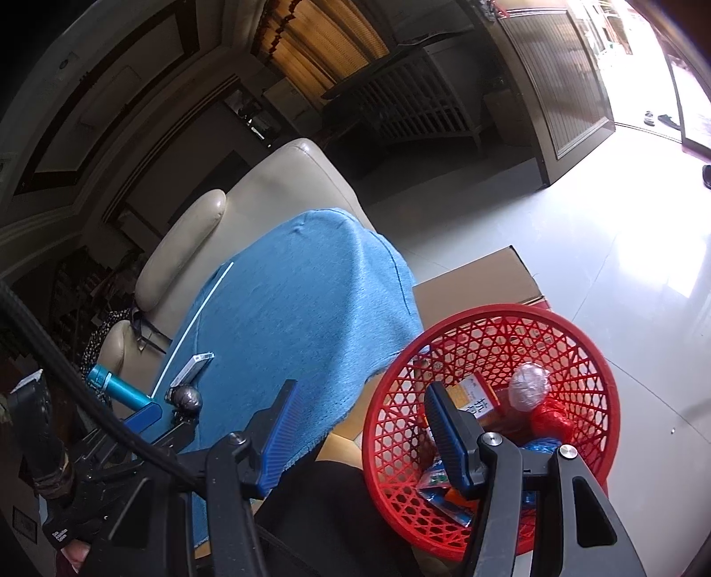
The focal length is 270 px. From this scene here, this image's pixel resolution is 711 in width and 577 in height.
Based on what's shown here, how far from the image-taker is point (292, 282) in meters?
0.440

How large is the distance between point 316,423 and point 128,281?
3746mm

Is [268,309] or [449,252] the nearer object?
[268,309]

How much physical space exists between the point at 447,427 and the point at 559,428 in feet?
0.695

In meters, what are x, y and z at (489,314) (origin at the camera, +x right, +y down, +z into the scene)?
(0.131, 0.001, 0.254)

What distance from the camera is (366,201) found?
200.4cm

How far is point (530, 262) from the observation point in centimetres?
86.4

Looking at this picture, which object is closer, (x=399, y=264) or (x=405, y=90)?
(x=399, y=264)

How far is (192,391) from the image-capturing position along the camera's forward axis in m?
0.381

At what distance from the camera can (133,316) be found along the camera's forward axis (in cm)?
77.7

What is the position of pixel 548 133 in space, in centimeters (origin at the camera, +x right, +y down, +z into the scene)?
(85.6, -81.9, 81.3)

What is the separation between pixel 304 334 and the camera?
0.332 m

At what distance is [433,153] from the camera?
6.053 ft

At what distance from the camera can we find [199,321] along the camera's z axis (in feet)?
2.262

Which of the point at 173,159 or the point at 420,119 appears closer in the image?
the point at 420,119

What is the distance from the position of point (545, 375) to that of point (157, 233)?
16.526 ft

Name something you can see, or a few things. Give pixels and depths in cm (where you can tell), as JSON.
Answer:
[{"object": "orange box", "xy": [476, 400], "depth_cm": 24.9}, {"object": "clear plastic wad", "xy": [529, 391]}, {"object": "cardboard box", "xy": [480, 280], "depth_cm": 42.5}]

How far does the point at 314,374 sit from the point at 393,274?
215mm
